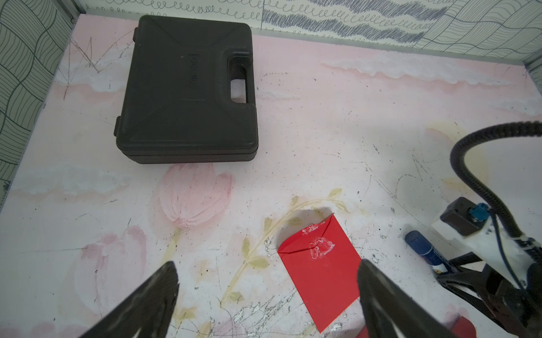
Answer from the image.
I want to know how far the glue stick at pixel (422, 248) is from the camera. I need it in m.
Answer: 0.297 metres.
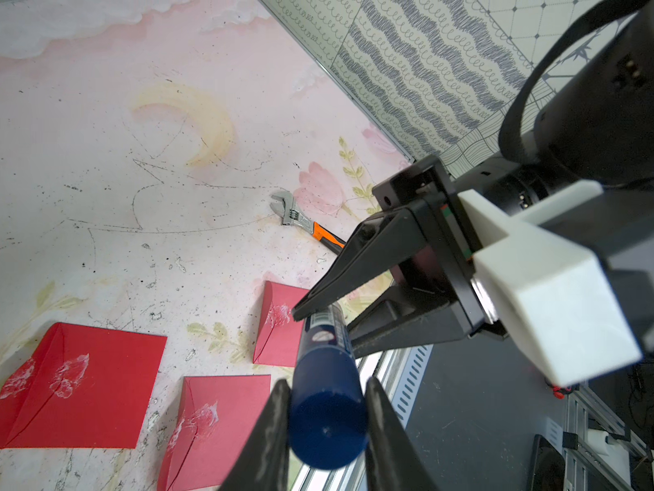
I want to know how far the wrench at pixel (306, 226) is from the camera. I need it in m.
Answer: 0.478 metres.
